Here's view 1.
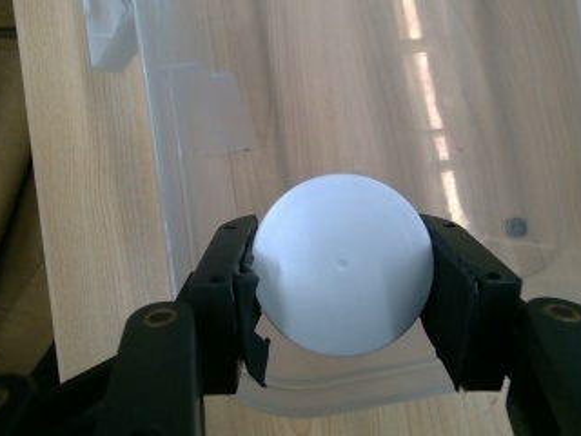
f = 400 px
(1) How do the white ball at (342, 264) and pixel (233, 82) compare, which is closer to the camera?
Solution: the white ball at (342, 264)
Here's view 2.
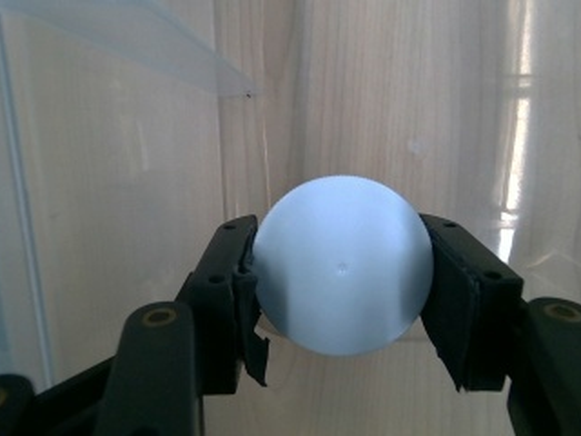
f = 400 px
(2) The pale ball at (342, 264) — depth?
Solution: 86 mm
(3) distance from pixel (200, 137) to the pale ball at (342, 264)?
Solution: 81 mm
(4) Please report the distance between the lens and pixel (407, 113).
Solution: 133 mm
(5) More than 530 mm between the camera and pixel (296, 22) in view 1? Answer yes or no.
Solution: no
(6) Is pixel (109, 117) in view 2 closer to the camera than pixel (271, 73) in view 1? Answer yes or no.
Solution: yes
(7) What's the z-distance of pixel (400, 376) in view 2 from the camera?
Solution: 153 mm
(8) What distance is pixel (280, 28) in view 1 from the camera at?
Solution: 213 mm
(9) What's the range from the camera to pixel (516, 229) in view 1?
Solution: 208 mm
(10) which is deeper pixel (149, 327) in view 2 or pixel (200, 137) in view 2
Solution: pixel (200, 137) in view 2
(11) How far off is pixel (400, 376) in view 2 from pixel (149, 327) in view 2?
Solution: 118 mm
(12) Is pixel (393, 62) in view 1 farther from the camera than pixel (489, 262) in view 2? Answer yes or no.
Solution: yes
